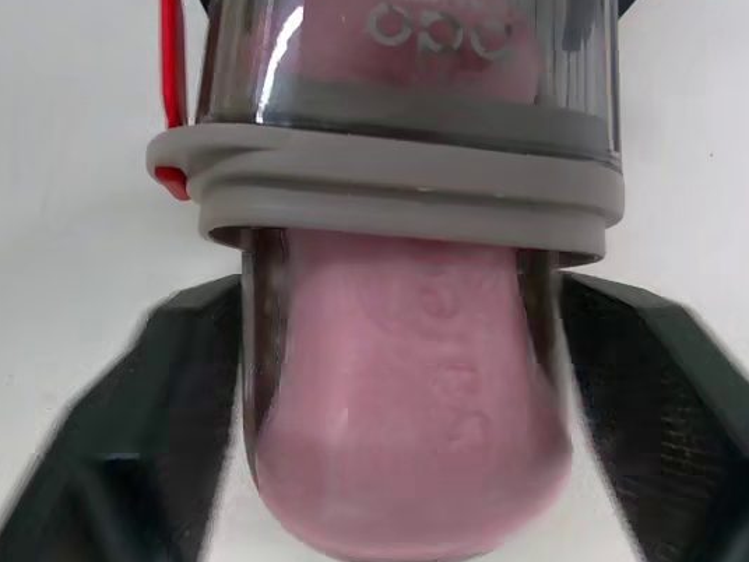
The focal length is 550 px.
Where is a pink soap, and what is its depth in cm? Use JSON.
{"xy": [404, 404], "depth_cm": 7.7}
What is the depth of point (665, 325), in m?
0.07
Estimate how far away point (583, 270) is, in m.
0.12
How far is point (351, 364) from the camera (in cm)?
7.7
